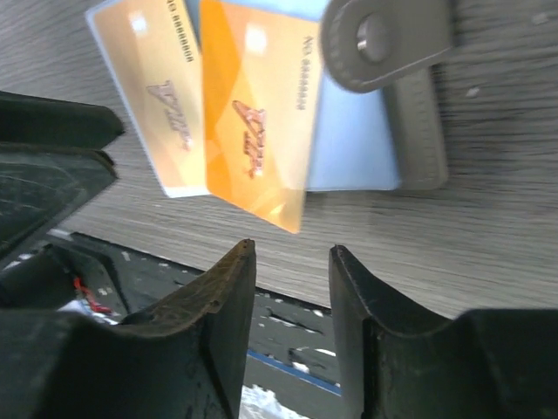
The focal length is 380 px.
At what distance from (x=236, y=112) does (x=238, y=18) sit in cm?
3.4

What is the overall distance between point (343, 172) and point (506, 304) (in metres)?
0.078

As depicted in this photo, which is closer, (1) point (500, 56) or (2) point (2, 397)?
(2) point (2, 397)

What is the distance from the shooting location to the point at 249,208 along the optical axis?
0.574 feet

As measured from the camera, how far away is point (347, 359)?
10.1 centimetres

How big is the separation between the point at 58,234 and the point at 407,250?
1.246 feet

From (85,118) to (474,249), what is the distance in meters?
0.169

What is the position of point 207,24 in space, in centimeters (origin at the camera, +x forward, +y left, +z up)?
(14.1, 2.7, 6.9)

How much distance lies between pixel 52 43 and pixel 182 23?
0.456ft

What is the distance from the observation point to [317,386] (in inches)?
9.40

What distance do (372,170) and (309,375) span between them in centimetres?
16.3

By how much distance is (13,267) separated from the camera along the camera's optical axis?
387 mm

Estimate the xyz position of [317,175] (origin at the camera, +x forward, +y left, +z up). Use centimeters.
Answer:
(14.5, -1.5, 1.3)

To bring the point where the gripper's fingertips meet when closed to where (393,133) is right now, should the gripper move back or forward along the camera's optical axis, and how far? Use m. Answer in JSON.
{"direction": "back", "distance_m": 0.029}

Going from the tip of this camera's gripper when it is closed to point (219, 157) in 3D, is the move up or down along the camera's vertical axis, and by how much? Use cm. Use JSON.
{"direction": "up", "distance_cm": 4.1}

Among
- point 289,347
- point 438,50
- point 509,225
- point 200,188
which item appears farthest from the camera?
point 289,347

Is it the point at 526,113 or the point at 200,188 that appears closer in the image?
the point at 526,113

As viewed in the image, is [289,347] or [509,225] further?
[289,347]

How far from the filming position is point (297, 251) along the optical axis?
192 mm

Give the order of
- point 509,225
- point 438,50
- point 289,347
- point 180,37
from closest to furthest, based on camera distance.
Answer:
point 438,50 → point 509,225 → point 180,37 → point 289,347

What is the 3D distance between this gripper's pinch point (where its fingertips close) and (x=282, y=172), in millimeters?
33

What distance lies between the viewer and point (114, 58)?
182 millimetres

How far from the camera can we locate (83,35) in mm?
215

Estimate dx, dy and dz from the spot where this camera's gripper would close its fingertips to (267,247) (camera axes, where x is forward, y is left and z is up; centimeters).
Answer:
(5.6, 1.1, -0.3)

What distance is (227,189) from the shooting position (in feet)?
0.586

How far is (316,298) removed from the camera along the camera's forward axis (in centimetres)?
20.1

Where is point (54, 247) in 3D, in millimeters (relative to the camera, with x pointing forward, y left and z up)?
(403, 233, -40)
